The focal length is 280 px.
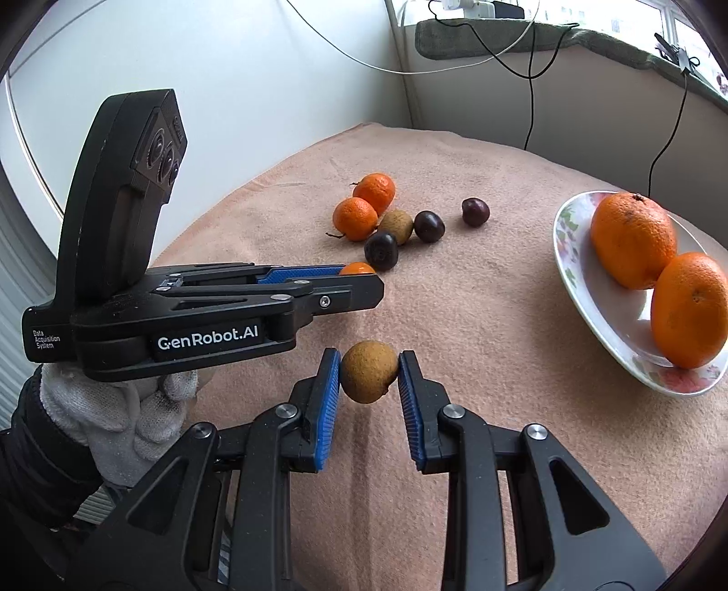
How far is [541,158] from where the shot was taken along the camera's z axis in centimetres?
26.8

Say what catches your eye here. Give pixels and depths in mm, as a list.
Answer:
- dull brown fruit (368, 371): 104 mm
- plate (574, 272): 134 mm

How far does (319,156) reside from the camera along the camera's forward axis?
0.377 metres

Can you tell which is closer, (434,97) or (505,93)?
(505,93)

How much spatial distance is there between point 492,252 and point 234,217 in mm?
292

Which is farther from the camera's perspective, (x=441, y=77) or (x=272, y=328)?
(x=441, y=77)

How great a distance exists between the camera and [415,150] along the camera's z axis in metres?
0.327

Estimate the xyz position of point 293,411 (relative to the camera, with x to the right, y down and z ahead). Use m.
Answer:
(-0.022, 0.038, 0.077)

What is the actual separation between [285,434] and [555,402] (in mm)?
128

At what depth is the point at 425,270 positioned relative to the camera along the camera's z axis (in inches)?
7.62

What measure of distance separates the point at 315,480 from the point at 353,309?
91 millimetres

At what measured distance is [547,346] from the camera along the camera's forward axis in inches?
5.19

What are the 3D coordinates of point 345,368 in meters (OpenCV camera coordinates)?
(-0.008, 0.033, 0.109)

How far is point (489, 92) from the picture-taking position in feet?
1.180

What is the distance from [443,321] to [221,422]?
0.152 metres

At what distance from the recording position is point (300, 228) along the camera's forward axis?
0.259m

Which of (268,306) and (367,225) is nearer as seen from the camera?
(268,306)

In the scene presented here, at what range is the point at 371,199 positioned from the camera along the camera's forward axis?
0.234m
